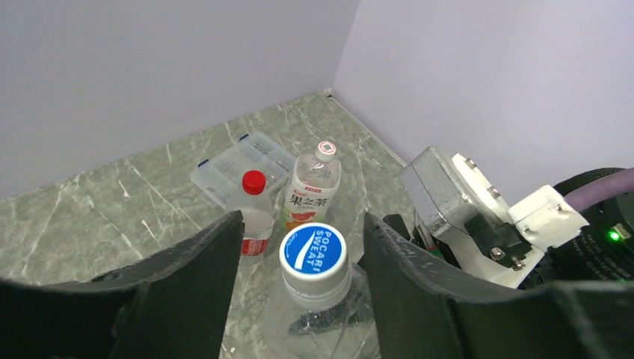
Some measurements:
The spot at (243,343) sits 0.515m from the camera.
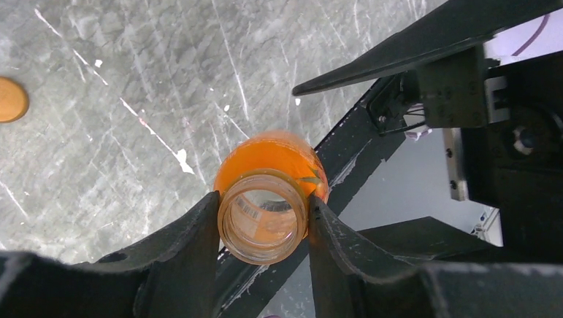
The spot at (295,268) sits 0.486m from the camera.
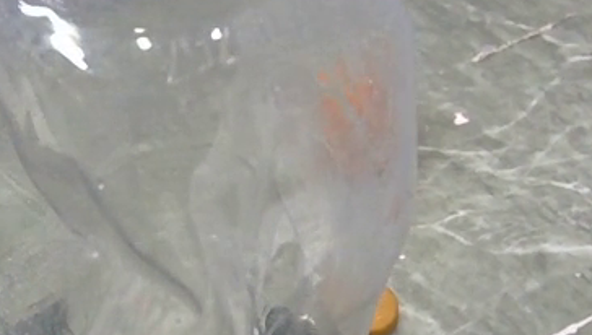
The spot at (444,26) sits 0.655m from the camera.
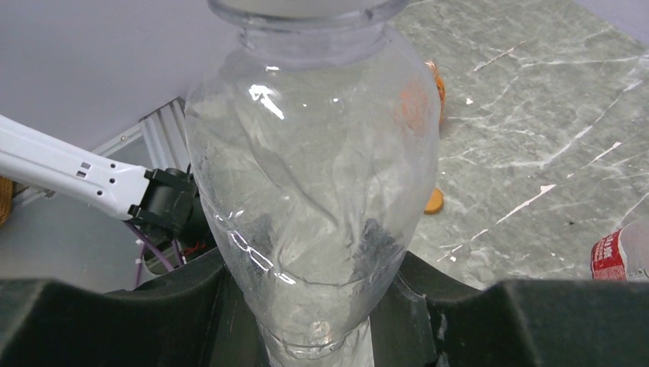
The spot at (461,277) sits 0.432m from the camera.
